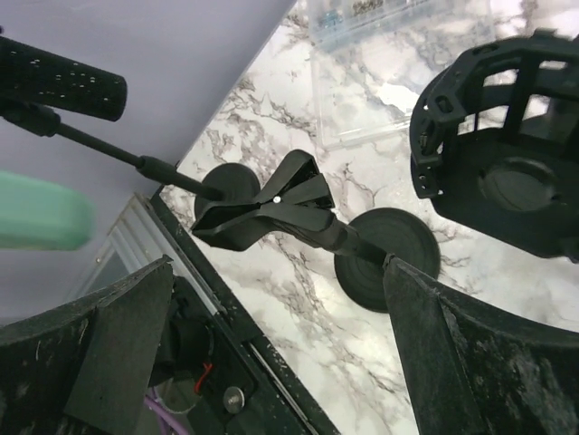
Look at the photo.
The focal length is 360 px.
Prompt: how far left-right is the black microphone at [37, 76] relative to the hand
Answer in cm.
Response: left 17.3 cm

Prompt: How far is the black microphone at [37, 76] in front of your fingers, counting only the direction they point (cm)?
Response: ~15.8 cm

